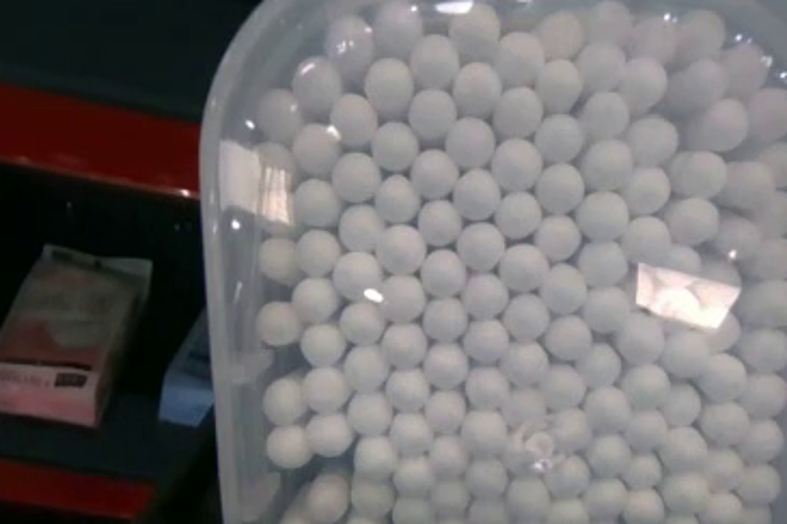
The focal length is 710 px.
The pink pack measures 125 millimetres across.
The distance from the camera to the pink pack is 673 millimetres.
